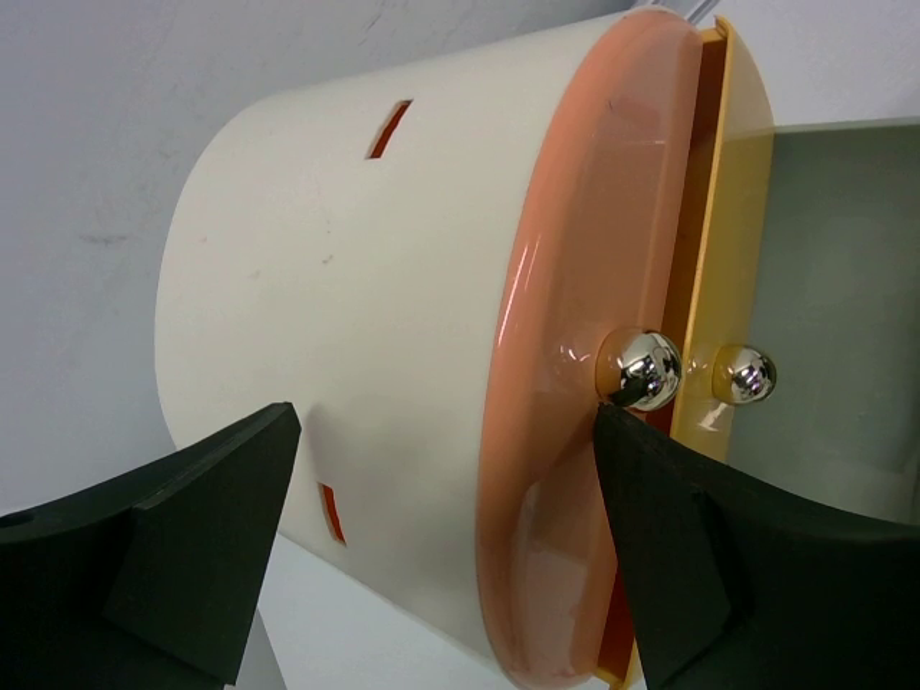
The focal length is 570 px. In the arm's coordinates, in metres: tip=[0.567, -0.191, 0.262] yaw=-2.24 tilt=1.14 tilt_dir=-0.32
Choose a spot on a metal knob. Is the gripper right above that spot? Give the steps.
Metal knob: at (637, 374)
Going straight down, the gripper lands at: (439, 415)
Error right in the picture: about 0.046 m
Error up in the picture: about 0.010 m
Picture right, in the arm's axes = (cos(yaw), sin(yaw)) = (cos(-2.24), sin(-2.24)) = (-0.620, -0.784)
Picture up, in the arm's axes = (-sin(yaw), cos(yaw)) = (0.784, -0.620)
Move = error right * picture right + error up * picture up = 0.046 * (-0.620, -0.784) + 0.010 * (0.784, -0.620) = (-0.021, -0.042) m
New position = tip + move = (0.567, -0.191) + (-0.021, -0.042) = (0.546, -0.233) m
Length of the move = sqrt((-0.021)^2 + (-0.042)^2) = 0.047 m
Lined up (within 0.02 m)? 0.047 >= 0.02, so no
